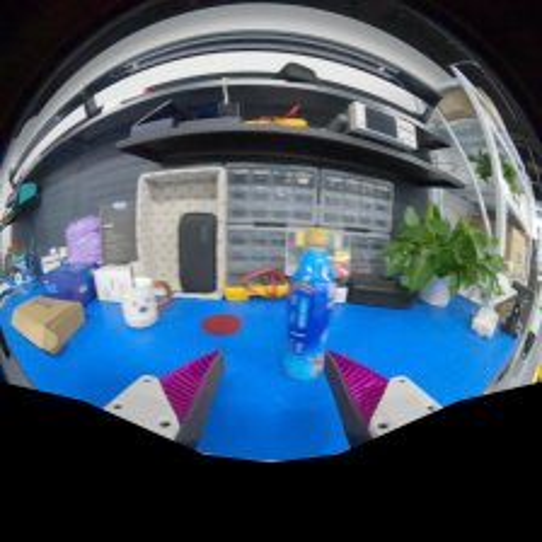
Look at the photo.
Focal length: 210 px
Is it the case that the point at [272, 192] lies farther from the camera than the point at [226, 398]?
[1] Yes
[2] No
[1]

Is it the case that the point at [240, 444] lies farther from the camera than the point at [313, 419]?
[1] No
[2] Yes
[1]

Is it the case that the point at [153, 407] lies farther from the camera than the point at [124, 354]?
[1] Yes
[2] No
[2]

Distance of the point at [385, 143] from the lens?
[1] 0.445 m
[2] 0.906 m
[1]

